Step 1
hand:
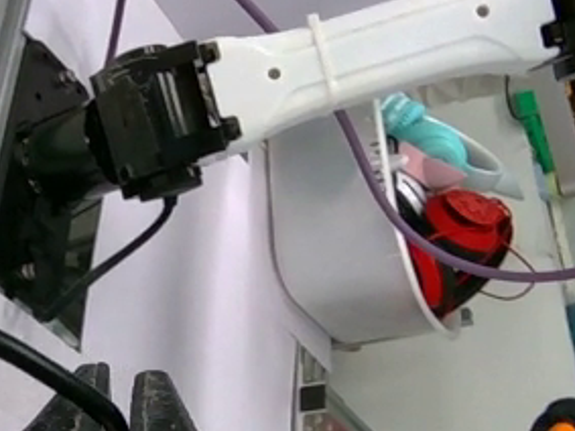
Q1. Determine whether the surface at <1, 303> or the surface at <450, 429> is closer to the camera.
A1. surface at <1, 303>

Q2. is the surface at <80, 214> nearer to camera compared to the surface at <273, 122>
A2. No.

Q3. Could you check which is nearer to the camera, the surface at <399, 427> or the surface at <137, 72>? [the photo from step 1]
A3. surface at <137, 72>

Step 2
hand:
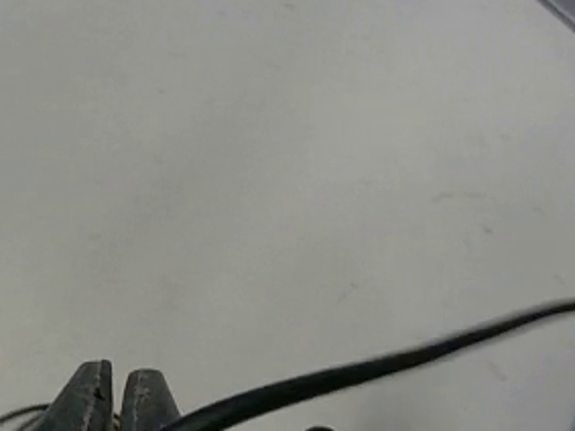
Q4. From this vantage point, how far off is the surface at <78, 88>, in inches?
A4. 17.6

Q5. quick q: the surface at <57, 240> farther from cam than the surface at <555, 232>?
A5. No.

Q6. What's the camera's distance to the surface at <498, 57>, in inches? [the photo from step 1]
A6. 17.8

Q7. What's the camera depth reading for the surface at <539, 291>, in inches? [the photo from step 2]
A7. 20.9

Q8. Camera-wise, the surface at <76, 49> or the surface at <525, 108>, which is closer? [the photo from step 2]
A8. surface at <76, 49>

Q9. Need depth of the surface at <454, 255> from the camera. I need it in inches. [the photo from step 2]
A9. 20.3

